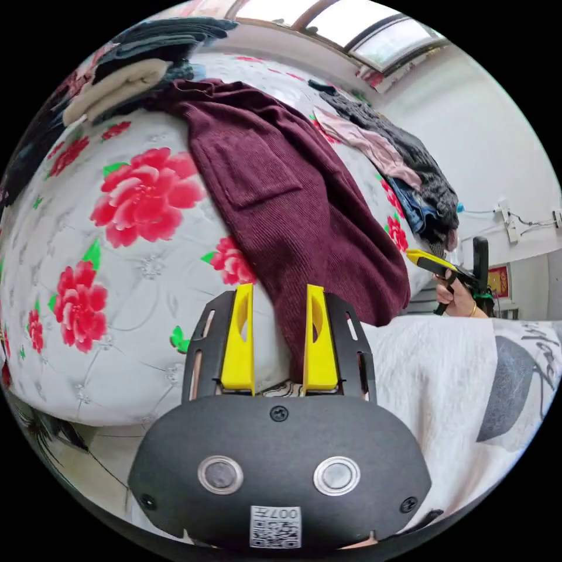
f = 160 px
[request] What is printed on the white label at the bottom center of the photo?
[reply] A QR code and some characters
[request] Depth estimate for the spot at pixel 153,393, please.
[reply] Depth: 157 mm.
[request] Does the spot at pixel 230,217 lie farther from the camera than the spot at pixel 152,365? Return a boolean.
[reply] True
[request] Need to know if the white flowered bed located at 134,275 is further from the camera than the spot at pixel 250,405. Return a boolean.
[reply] True
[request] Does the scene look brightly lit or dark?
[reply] It looks brightly lit, with daylight coming from the windows at the top.
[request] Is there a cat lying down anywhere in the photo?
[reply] No, there is no cat in view.
